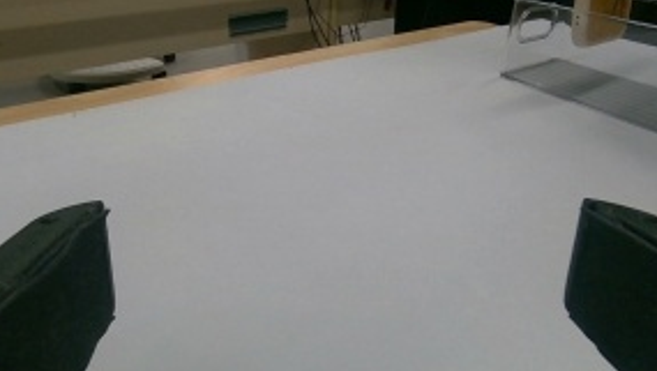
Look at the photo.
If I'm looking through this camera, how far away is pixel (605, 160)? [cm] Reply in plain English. 35.4 centimeters or so.
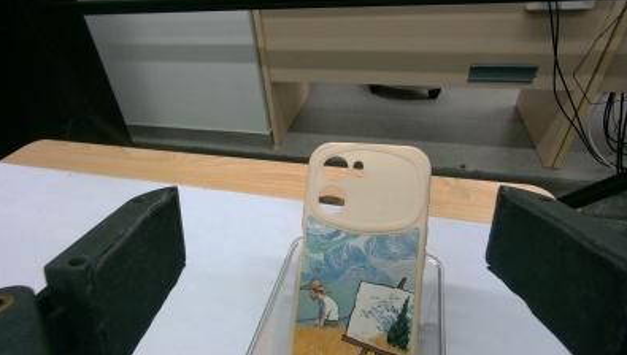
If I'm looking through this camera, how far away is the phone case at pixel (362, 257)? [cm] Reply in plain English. 22.0 centimeters or so.
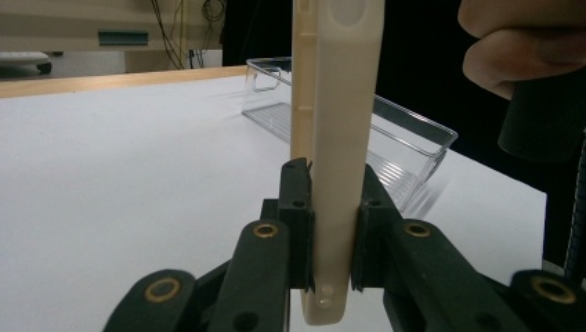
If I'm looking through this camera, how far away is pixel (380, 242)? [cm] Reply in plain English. 7.8 centimeters or so.
